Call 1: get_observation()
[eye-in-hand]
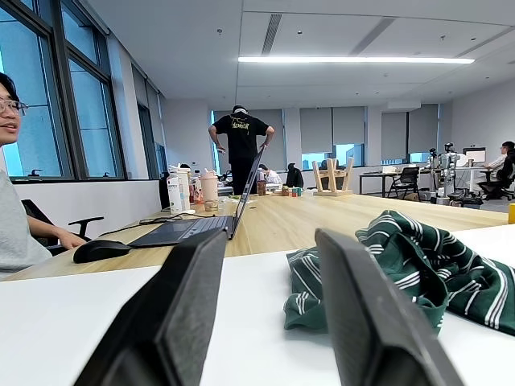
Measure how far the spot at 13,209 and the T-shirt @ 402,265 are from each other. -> Around 98.9 centimeters.
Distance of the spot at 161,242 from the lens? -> Roughly 51.2 centimeters from the viewpoint.
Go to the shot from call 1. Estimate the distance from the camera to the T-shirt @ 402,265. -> 22.4 centimeters from the camera.
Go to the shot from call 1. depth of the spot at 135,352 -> Estimated at 5.2 centimeters.
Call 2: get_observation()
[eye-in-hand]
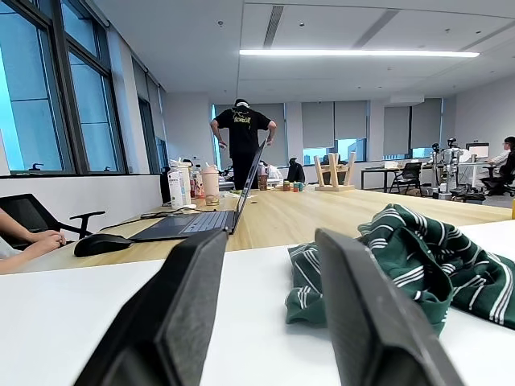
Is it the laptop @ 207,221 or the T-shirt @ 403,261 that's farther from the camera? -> The laptop lies farther out.
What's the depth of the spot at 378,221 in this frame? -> That's 24.2 centimeters.
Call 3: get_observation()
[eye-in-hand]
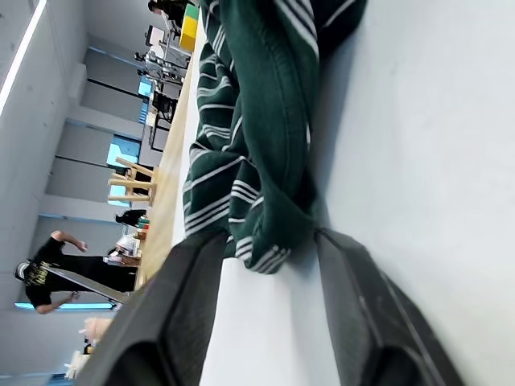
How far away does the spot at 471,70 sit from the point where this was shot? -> I'd say 7.0 centimeters.
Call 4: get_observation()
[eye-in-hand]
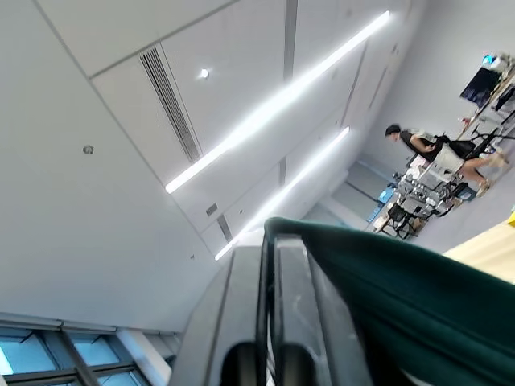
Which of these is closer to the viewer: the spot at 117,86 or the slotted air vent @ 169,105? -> It's the spot at 117,86.
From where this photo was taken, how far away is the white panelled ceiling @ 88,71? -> That's 139.7 centimeters.
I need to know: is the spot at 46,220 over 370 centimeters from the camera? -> Nope.
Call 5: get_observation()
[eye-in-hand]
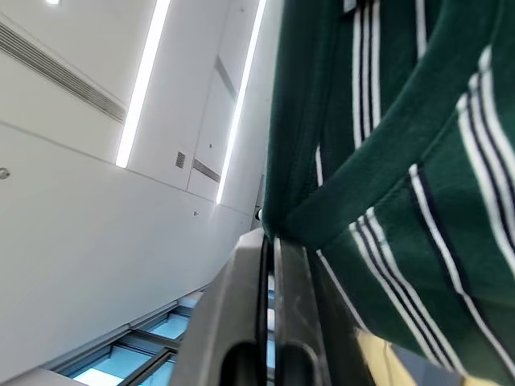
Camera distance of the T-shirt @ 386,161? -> About 8.8 centimeters from the camera.
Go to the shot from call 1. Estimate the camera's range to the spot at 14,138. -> Its depth is about 80.8 centimeters.
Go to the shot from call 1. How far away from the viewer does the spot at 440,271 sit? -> I'd say 22.8 centimeters.
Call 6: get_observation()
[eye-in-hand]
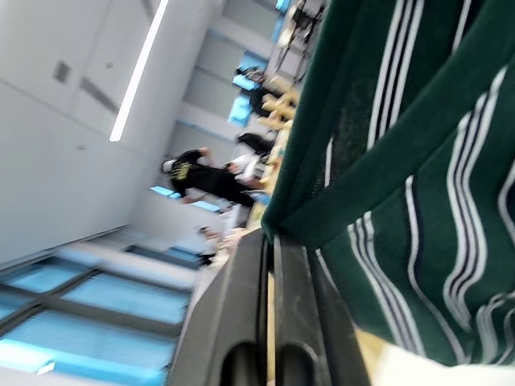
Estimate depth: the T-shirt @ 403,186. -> The camera is 10.0 centimeters from the T-shirt @ 403,186.
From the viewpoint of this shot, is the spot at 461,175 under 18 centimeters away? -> Yep.
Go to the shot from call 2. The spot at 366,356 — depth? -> 5.5 centimeters, roughly.
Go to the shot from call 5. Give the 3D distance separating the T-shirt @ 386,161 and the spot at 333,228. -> Roughly 3.1 centimeters.
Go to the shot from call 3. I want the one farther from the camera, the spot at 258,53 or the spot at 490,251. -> The spot at 258,53, I'd say.
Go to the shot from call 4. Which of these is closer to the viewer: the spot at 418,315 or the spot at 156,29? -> Looks like the spot at 418,315.
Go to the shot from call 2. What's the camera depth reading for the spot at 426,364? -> 4.6 centimeters.
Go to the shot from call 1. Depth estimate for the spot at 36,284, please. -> The camera is 32.0 centimeters from the spot at 36,284.
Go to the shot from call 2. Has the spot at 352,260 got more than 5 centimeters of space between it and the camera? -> Yep.
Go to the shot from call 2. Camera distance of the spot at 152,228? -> That's 59.5 centimeters.
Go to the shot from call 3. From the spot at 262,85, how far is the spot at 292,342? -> About 10.9 centimeters apart.
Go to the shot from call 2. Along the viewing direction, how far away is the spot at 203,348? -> The camera is 7.5 centimeters from the spot at 203,348.
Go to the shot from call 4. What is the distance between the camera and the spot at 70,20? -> I'd estimate 122.4 centimeters.
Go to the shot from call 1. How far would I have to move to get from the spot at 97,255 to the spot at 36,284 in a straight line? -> Best guess: 13.1 centimeters.
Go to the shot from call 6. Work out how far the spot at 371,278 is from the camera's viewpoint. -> Approximately 10.7 centimeters.
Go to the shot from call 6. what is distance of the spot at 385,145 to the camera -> 9.4 centimeters or so.
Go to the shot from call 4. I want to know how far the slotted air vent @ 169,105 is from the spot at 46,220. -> Roughly 118.0 centimeters.
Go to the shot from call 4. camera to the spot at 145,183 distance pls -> Approximately 204.8 centimeters.
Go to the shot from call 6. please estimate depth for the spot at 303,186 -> It's 9.4 centimeters away.
